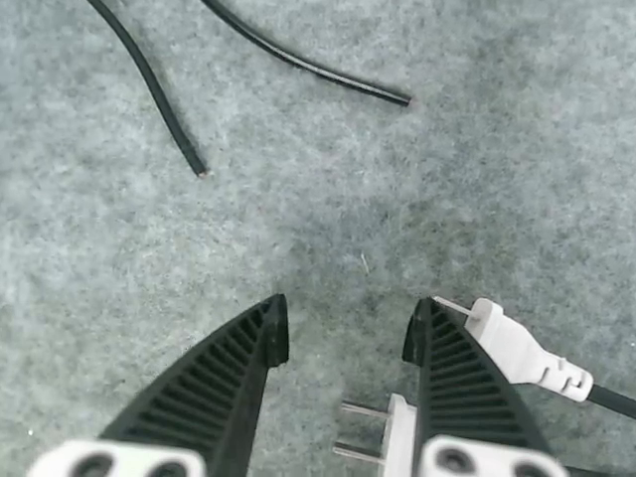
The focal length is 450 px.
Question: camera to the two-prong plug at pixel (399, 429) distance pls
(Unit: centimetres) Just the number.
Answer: 13.7

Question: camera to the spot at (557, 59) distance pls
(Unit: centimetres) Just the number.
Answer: 15.4

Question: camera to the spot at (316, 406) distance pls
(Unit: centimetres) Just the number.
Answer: 14.3

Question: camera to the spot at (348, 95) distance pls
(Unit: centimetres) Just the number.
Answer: 15.1

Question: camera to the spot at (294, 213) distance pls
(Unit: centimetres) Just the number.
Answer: 14.7

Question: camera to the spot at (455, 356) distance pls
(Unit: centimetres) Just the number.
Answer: 10.3

